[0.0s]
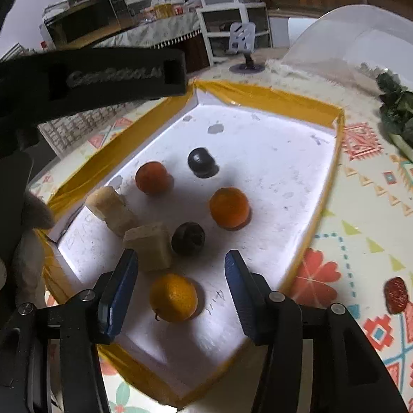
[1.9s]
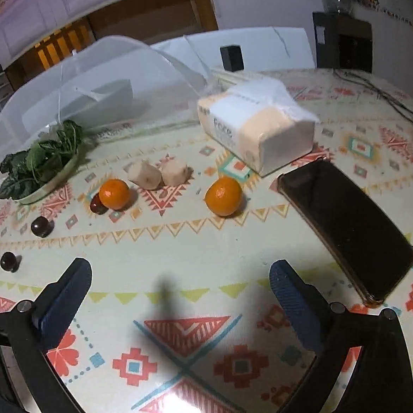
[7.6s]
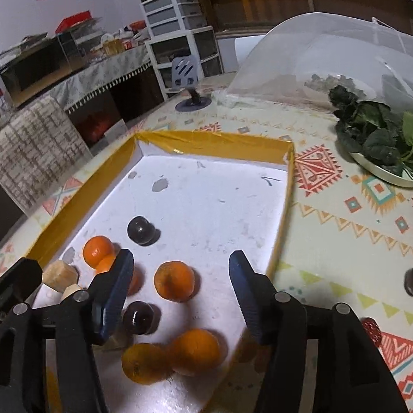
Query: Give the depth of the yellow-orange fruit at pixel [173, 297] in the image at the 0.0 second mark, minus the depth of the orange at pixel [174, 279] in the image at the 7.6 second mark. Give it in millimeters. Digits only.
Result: -29
